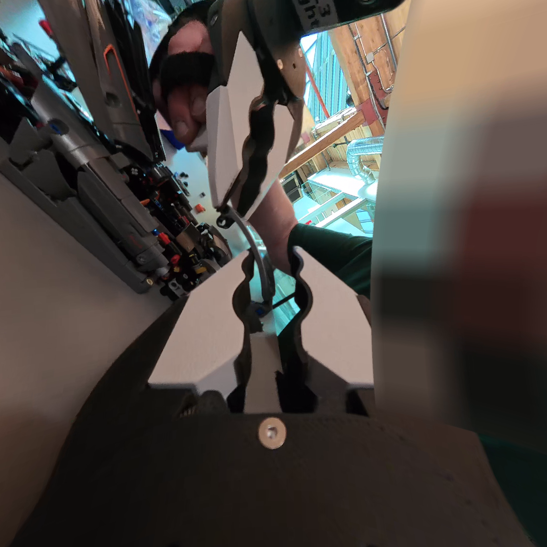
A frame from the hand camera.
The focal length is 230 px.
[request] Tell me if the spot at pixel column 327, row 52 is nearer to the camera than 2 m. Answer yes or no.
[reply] no
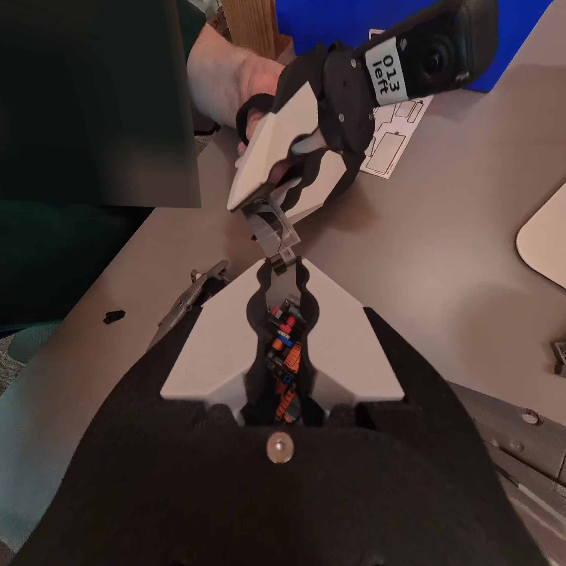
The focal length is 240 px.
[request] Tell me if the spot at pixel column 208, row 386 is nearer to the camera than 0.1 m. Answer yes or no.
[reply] yes
